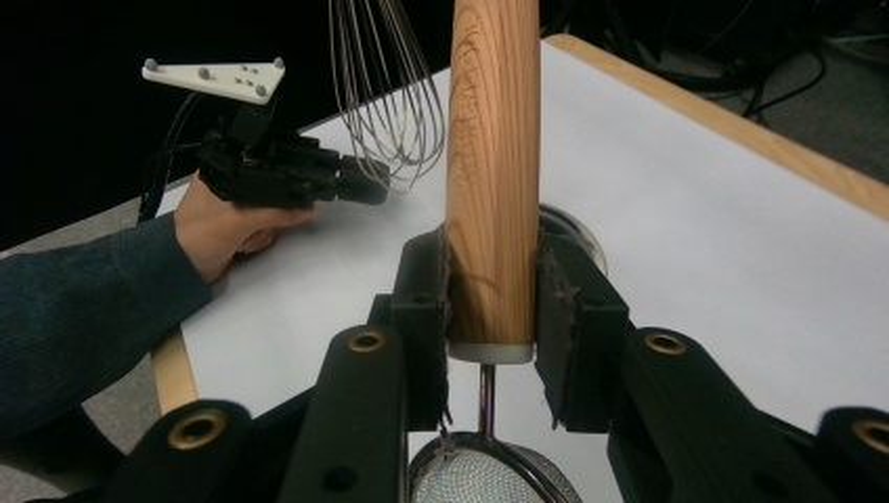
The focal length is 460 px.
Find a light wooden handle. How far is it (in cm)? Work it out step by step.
Position in the image: (491, 216)
Edge pixels: (448, 179), (538, 181)
Apparent size = √((538 − 448)² + (181 − 179)²) = 90 px
Actual size ≈ 2.1 cm
Distance = focal length × actual size ÷ apparent size = 460 × 2.1 ÷ 90 = 10.7 cm
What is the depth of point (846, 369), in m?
0.280
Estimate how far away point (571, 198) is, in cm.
40.1
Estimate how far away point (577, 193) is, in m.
0.403
